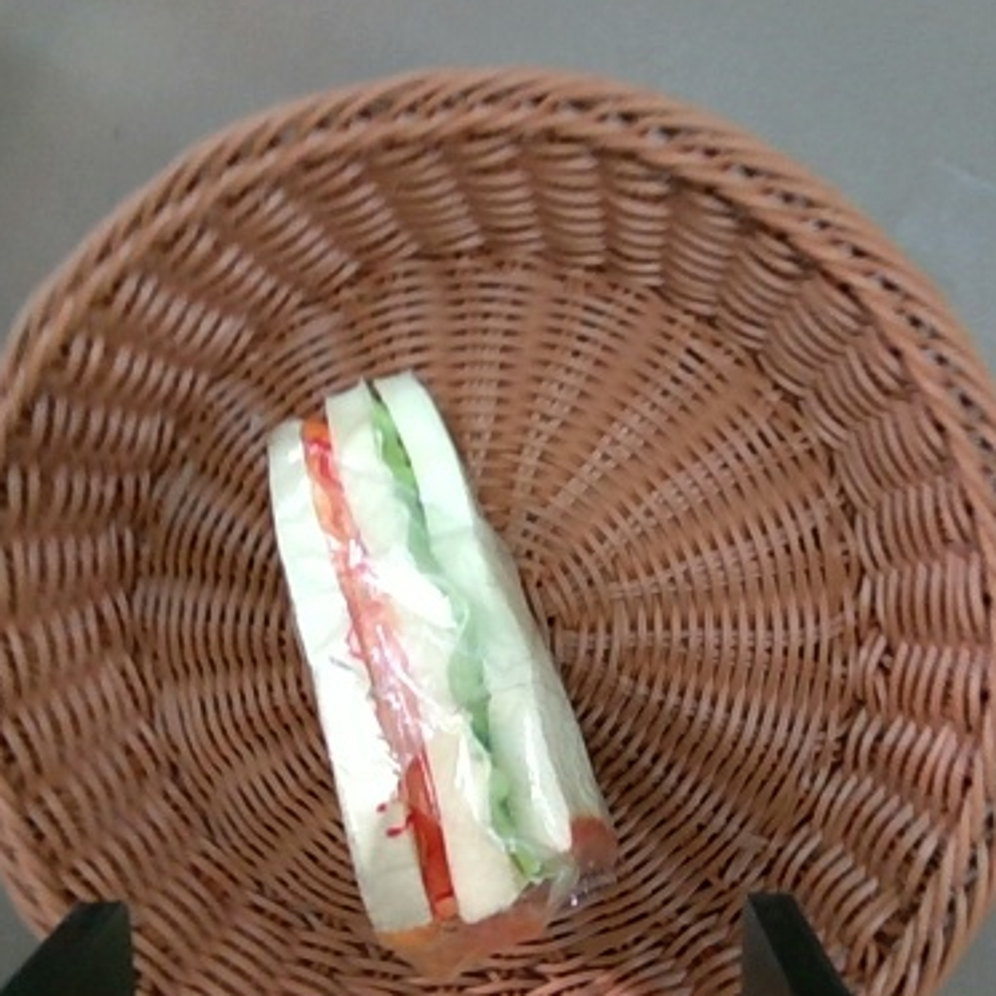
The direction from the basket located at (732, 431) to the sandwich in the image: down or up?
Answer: Down.
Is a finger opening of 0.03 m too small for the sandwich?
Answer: Yep.
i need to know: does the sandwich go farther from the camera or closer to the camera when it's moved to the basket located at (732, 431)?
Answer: Farther.
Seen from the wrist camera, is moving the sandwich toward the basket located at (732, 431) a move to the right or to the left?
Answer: Right.
